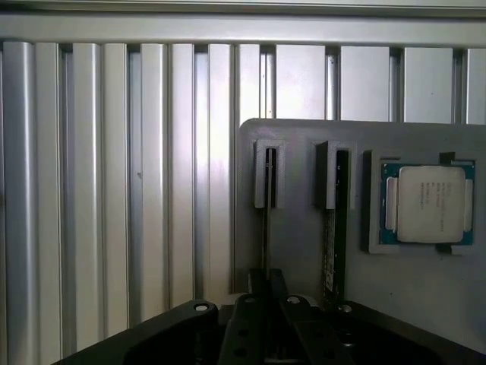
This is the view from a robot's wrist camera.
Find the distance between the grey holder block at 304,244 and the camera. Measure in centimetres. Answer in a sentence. In camera coordinates, the grey holder block at 304,244 has a depth of 17.5 centimetres.
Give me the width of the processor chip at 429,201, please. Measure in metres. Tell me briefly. Measured across, the processor chip at 429,201 comes to 0.051 metres.
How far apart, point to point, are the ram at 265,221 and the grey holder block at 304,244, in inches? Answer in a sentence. The distance of the ram at 265,221 from the grey holder block at 304,244 is about 1.1 inches.
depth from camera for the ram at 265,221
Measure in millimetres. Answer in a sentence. From the lens, the ram at 265,221 is about 167 millimetres away.
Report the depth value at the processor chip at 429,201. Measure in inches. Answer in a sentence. The camera sees the processor chip at 429,201 at a depth of 6.4 inches.
